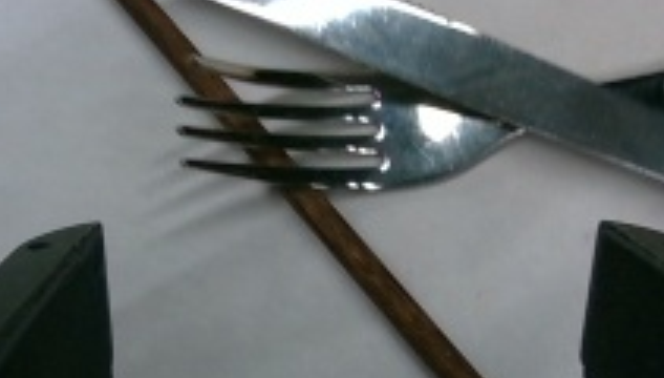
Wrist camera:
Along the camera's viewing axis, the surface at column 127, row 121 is 5.2 inches out.
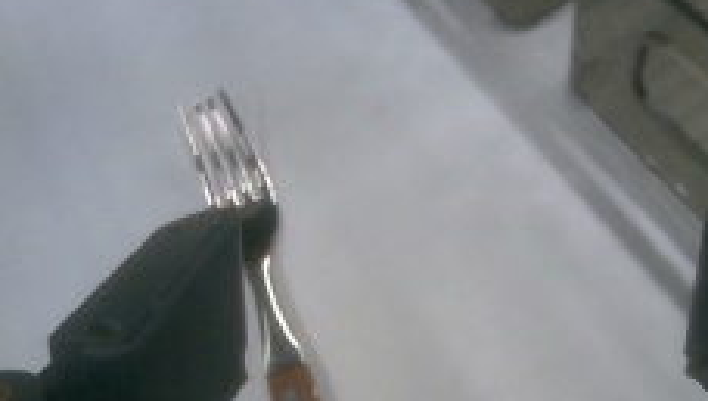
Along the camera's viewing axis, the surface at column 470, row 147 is 9.5 inches out.
